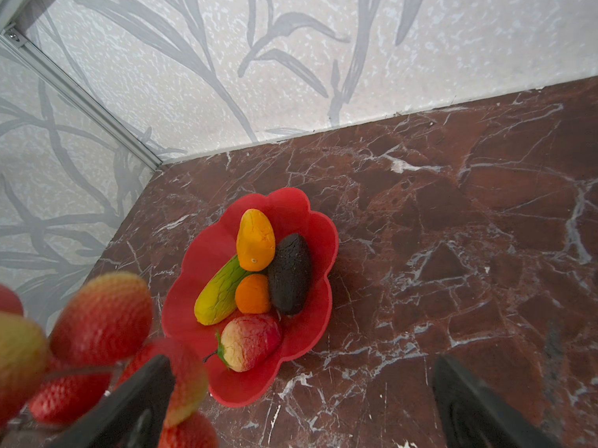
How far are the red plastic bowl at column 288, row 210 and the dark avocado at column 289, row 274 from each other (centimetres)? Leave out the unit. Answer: 9.4
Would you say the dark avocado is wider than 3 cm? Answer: yes
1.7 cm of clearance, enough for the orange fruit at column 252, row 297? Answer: no
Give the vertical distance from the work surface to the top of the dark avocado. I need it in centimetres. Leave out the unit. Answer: 5.0
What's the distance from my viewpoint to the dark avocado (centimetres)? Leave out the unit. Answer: 30.5
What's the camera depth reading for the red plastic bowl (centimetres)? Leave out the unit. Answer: 36.9
